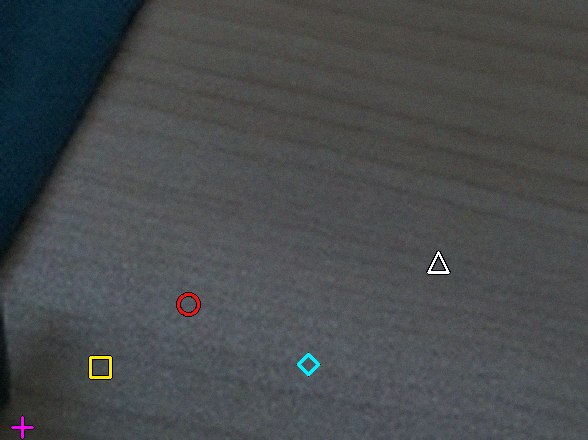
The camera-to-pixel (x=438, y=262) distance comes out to 105 mm.
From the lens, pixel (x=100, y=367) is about 100 mm away.
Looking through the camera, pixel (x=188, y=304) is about 104 mm away.
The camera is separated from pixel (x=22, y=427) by 97 mm.
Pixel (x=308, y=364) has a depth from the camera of 100 mm.
